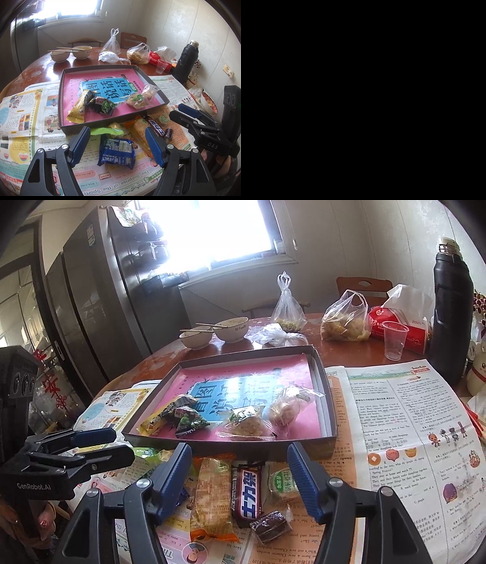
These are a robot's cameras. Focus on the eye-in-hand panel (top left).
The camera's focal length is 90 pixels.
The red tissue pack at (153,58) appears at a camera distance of 52.6cm.
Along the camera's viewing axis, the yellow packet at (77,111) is 18.0cm out.
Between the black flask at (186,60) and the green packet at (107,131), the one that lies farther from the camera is the black flask.
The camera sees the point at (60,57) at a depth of 34.8cm.
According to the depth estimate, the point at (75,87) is 26.4cm from the camera.
